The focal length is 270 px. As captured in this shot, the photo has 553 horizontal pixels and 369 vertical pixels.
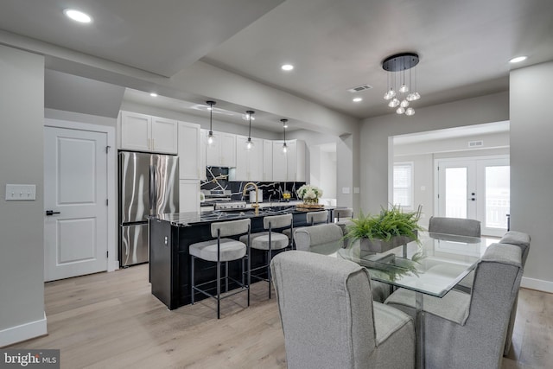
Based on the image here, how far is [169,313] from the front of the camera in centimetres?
274

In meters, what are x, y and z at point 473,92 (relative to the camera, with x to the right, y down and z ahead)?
(2.91, -1.36, 4.05)

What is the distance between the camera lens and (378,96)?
4.27m

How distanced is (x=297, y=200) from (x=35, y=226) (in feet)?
17.5

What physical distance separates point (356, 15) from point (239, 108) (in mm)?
1840

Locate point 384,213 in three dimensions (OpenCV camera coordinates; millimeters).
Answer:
(892, 242, 2258)

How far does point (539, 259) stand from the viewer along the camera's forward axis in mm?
3309

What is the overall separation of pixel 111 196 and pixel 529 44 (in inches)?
213

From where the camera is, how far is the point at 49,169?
3.58 meters

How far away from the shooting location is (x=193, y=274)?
9.62 ft

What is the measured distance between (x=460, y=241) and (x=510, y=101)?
208cm

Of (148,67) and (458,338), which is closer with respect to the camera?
(458,338)

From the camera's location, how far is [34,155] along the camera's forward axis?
7.54ft

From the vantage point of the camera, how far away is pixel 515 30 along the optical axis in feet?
8.17

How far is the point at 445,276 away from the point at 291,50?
2440 mm

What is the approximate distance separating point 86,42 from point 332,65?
7.87 feet

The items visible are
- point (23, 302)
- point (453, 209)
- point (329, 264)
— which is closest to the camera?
point (329, 264)

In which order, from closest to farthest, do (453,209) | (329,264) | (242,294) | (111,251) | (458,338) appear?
(329,264), (458,338), (242,294), (111,251), (453,209)

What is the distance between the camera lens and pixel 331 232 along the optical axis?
2629 millimetres

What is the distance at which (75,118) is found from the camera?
375 centimetres

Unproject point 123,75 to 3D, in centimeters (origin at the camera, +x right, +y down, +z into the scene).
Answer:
(-147, -104, 263)

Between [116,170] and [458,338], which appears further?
[116,170]

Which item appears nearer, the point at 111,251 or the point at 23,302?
the point at 23,302
